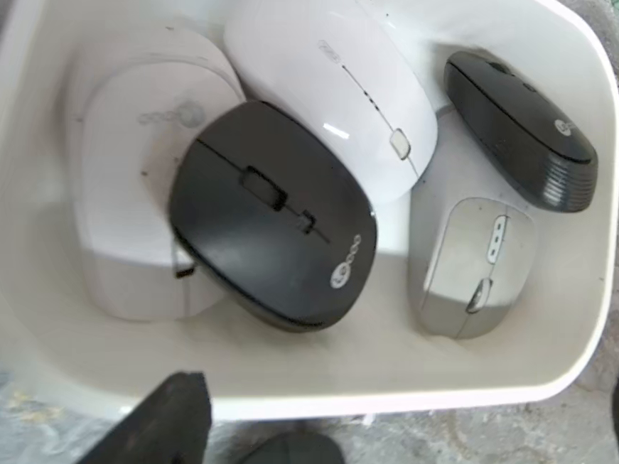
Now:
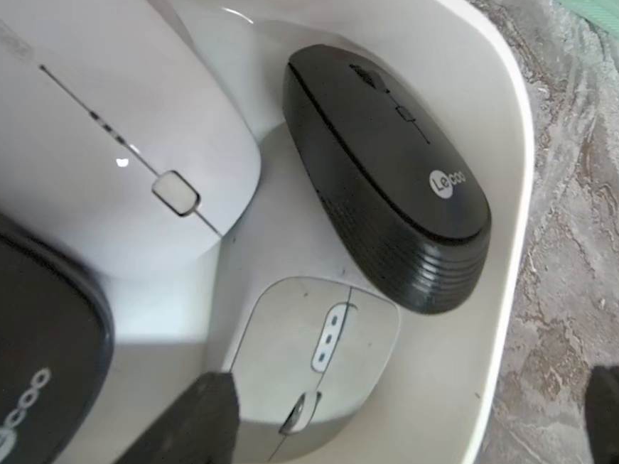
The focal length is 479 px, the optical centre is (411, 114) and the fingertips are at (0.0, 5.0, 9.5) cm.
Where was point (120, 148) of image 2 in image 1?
[376, 113]
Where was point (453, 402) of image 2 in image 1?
[582, 290]
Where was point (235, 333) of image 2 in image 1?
[438, 234]
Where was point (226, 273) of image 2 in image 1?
[419, 207]
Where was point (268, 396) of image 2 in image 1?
[460, 280]
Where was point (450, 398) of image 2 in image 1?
[579, 288]
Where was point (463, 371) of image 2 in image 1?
[587, 265]
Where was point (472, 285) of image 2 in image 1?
[590, 197]
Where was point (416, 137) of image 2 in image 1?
[540, 100]
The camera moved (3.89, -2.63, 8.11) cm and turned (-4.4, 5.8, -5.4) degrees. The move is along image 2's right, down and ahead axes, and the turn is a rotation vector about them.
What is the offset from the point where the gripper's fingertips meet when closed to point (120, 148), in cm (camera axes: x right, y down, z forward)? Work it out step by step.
In image 1: (376, 113)
Lens distortion: small
With the camera's turn undone = (376, 113) rotated by (4.4, -5.8, 5.4) degrees = (329, 70)
Disparity in x = 329 - 120 = 209 px
Pixels from centre = 329 - 411 = -82 px
Depth = (focal length × move right - pixels from centre × move ahead) / disparity = (479 × 3.89 - (-82) × 8.11) / 209 = (1863.31 - (-665.02)) / 209 = 2528.33 / 209 = 12.1 cm
Right of the camera = (x - centre x) × depth / focal length = (120 - 411) × 12.1 / 479 = -7.4 cm
Down from the camera = (y - centre y) × depth / focal length = (148 - 114) × 12.1 / 479 = 0.9 cm
From the fingertips = (right, down, depth) - fingertips = (-7.4, 0.9, 12.1) - (0.0, 5.0, 9.5) = (-7.4, -4.1, 2.6) cm
If I closed now, would that point be between the fingertips? no
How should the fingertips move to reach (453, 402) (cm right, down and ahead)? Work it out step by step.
In image 1: (582, 290)
Lens distortion: small
With the camera's turn undone = (582, 290) rotated by (4.4, -5.8, 5.4) degrees = (511, 257)
Disparity in y = 257 - 402 = -145 px
Pixels from centre = 257 - 114 = 143 px
Depth = (focal length × move down - pixels from centre × move ahead) / disparity = (479 × (-2.63) - 143 × 8.11) / (-145) = (-1259.77 - 1159.73) / (-145) = -2419.5 / (-145) = 16.7 cm
Right of the camera ≈ 1.5 cm
Down from the camera ≈ 9.4 cm
From the fingertips = (right, down, depth) - fingertips = (1.5, 9.4, 16.7) - (0.0, 5.0, 9.5) = (1.5, 4.4, 7.2) cm
If I closed now, would that point be between the fingertips? no
